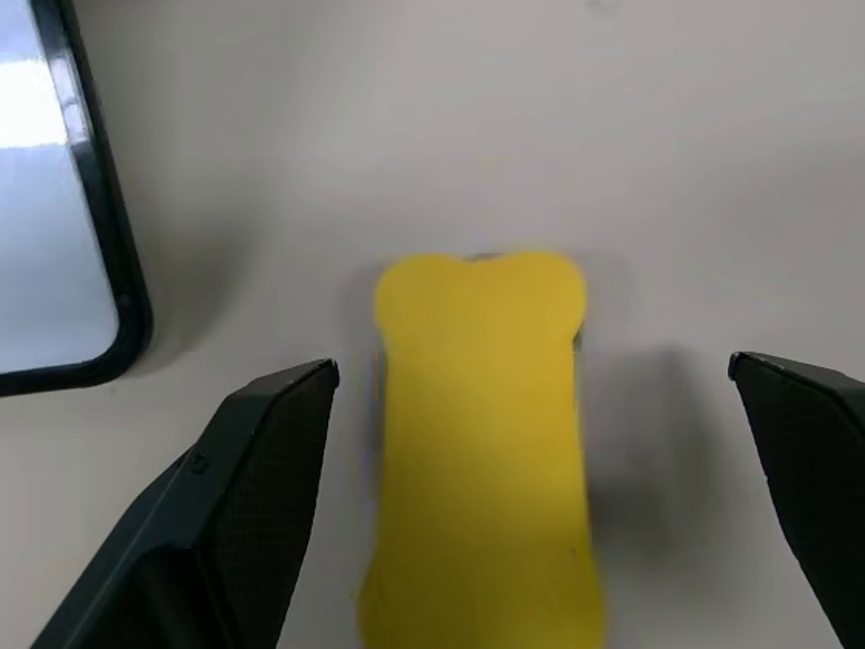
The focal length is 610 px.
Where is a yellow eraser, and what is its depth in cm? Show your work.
Position in the image: (481, 577)
Edges: (383, 472), (582, 462)
Apparent size = sqrt((582 - 383)^2 + (472 - 462)^2) = 199 px
Real size: about 3.3 cm
Depth = focal length * real size / apparent size = 610 * 3.3 / 199 = 10.1 cm
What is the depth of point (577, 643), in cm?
9.2
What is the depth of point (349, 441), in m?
0.119
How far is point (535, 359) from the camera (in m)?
0.108
